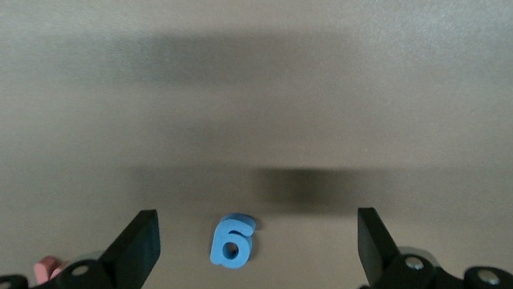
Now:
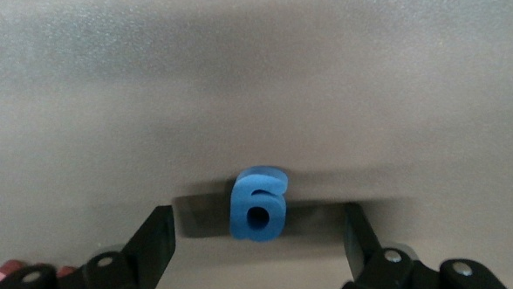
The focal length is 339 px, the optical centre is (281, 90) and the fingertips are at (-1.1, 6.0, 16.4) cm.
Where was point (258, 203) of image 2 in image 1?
[232, 240]
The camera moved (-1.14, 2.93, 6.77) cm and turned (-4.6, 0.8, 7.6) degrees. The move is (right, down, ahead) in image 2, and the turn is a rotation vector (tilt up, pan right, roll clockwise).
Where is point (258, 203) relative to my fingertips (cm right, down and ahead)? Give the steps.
Same point in image 1: (232, 240)
Lens distortion: small
Corrected for the turn = (232, 240) rotated by (4.6, -0.8, -7.6) degrees = (247, 214)
Shift in x = 247 - 258 = -11 px
Pixels from centre = 247 - 281 = -34 px
Depth = (focal length · move right - pixels from centre · move ahead) / shift = (339 · (-1.14) - (-34) · 6.77) / (-11) = (-386.46 - (-230.18)) / (-11) = -156.28 / (-11) = 14.2 cm
Right of the camera = (x - centre x) · depth / focal length = (258 - 281) · 14.2 / 339 = -1.0 cm
Down from the camera = (y - centre y) · depth / focal length = (203 - 90) · 14.2 / 339 = 4.7 cm
From the fingertips = (right, down, depth) - fingertips = (-1.0, 4.7, 14.2) - (-1.1, 6.0, 16.4) = (0.1, -1.3, -2.2) cm
If I closed now, would that point be between the fingertips? maybe
